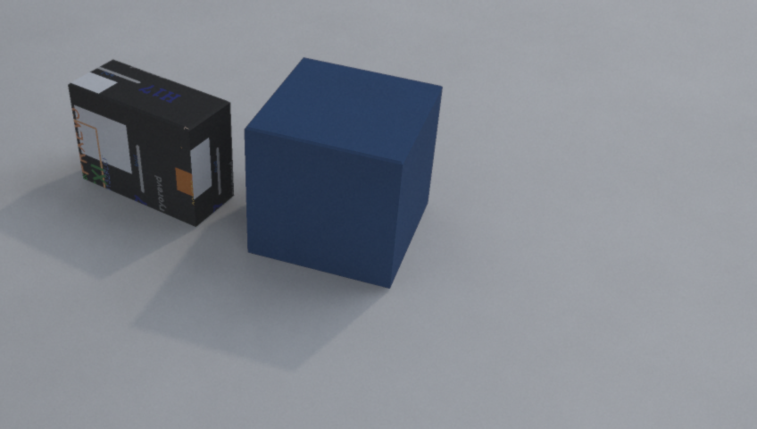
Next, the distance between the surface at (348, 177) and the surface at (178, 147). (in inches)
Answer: About 2.7in
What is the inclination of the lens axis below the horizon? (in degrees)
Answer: About 37 degrees
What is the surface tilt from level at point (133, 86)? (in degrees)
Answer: About 0 degrees
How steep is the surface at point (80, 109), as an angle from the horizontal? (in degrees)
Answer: About 90 degrees
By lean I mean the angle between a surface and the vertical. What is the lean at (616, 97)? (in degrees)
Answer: About 90 degrees
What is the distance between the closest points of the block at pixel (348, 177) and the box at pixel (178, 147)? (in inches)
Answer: About 0.8in
